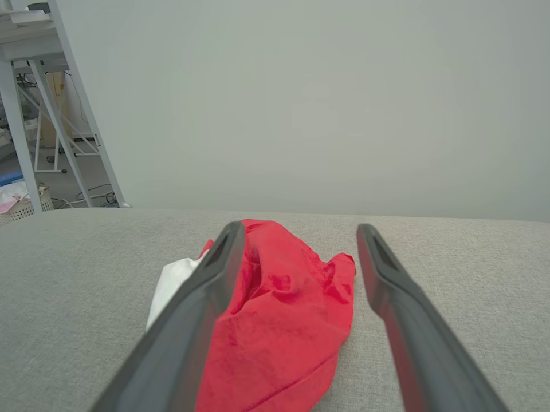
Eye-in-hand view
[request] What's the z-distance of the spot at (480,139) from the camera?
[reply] 55.7 cm
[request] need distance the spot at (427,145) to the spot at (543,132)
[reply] 22.1 cm
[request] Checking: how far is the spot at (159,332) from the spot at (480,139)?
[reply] 69.1 cm
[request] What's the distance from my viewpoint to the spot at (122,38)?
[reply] 65.4 cm
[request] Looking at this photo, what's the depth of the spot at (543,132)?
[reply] 51.9 cm
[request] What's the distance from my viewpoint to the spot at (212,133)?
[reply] 70.8 cm
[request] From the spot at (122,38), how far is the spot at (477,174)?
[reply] 86.4 cm
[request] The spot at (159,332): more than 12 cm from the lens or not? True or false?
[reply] false
